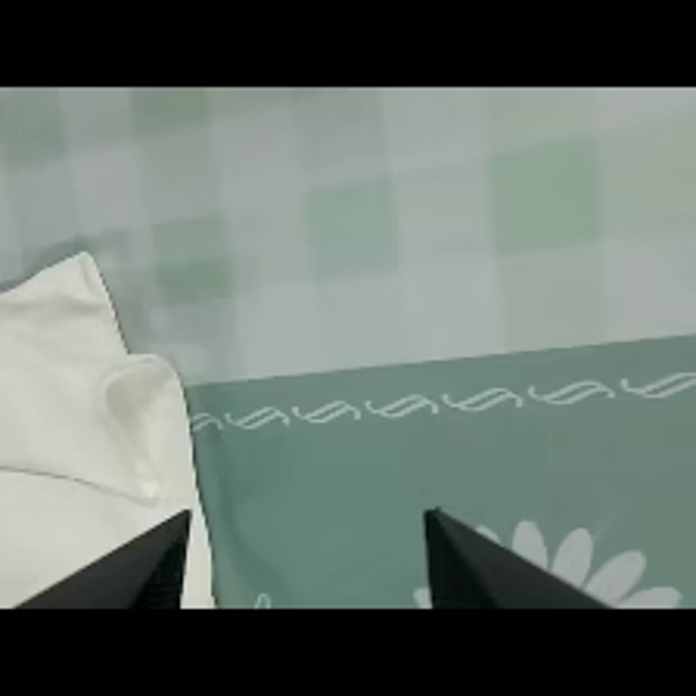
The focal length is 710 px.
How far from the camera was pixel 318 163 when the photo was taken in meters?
0.315

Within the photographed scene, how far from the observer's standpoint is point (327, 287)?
12.70 inches

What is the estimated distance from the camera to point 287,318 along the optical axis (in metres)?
0.332

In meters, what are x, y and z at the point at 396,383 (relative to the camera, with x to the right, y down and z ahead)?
(0.042, -0.002, 0.319)

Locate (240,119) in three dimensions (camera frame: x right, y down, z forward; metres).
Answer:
(-0.028, -0.121, 0.323)

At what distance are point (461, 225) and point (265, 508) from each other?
6.42 inches

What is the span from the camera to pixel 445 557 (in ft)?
0.575

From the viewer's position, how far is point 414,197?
0.303 metres

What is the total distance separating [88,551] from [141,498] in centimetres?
4.4

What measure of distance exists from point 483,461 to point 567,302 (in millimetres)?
76

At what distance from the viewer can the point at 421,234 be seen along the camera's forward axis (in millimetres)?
305

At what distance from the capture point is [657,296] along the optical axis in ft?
0.913

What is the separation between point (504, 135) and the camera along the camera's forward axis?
28.7 centimetres

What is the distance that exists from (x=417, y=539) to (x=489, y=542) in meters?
0.164

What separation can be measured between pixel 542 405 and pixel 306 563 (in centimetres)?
13.7

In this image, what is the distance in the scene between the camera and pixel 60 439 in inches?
15.12

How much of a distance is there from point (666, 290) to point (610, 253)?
25 mm

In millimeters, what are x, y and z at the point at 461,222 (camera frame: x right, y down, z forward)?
(67, -69, 298)
